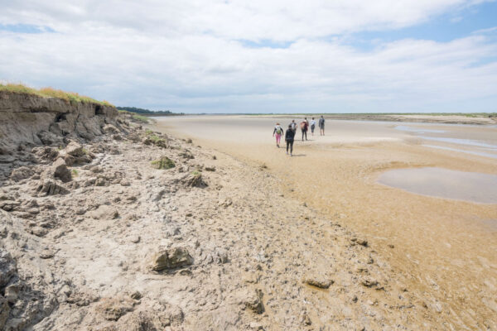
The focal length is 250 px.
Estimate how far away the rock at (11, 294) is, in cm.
289.8
